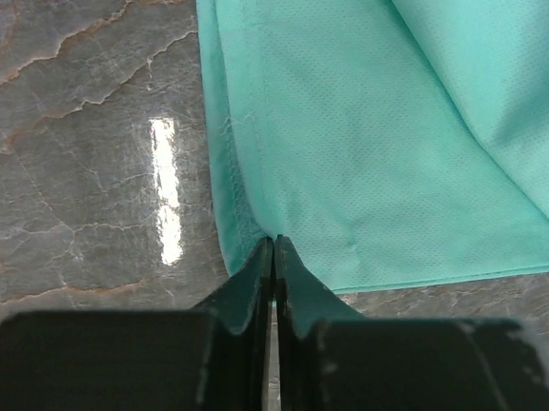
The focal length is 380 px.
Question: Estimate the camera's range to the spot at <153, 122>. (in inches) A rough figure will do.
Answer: Depth: 6in.

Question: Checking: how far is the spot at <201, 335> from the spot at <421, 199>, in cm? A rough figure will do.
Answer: It's about 14cm.

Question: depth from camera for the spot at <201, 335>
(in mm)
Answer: Somewhere near 34mm.

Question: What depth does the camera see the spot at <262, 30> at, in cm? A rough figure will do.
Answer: Estimated at 14cm.

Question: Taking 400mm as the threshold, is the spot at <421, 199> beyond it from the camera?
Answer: No.

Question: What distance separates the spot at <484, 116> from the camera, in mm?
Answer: That's 144mm.

